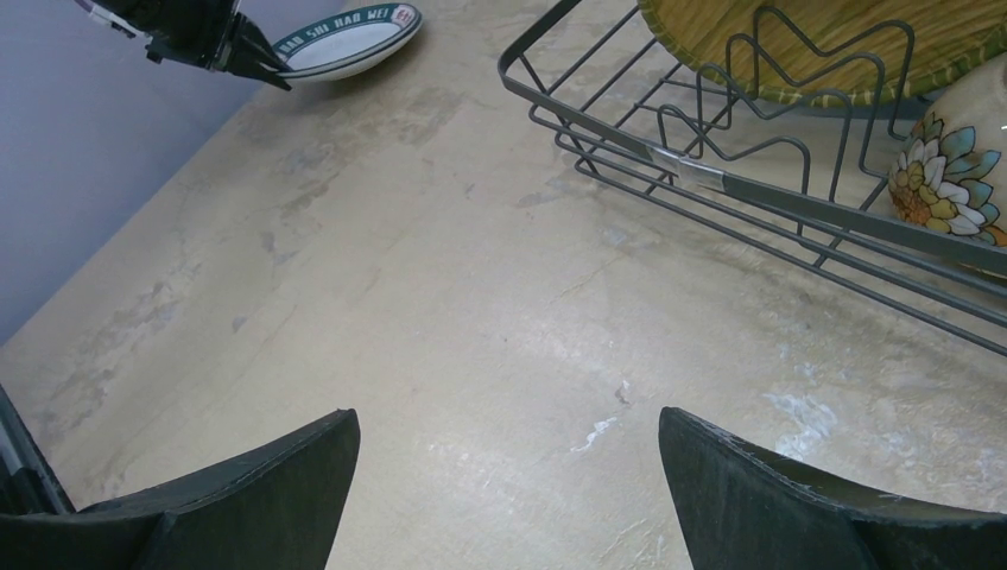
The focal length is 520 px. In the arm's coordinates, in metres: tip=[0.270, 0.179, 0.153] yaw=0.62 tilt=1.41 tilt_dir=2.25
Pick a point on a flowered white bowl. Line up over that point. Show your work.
Flowered white bowl: at (949, 172)
Where the gripper would land: (615, 531)
Error right in the image ~ 0.178 m
Error up in the image ~ 0.111 m
Image right, in the arm's axes = (cos(yaw), sin(yaw)) = (cos(0.62), sin(0.62)) = (0.814, 0.581)
Image up, in the arm's axes = (-sin(yaw), cos(yaw)) = (-0.581, 0.814)
Move = error right * image right + error up * image up = 0.178 * (0.814, 0.581) + 0.111 * (-0.581, 0.814) = (0.080, 0.194) m
Goal = tip + move = (0.270, 0.179) + (0.080, 0.194) = (0.350, 0.373) m
Length of the move = sqrt(0.080**2 + 0.194**2) = 0.210 m
Already lined up (within 0.02 m)? 0.210 >= 0.02, so no
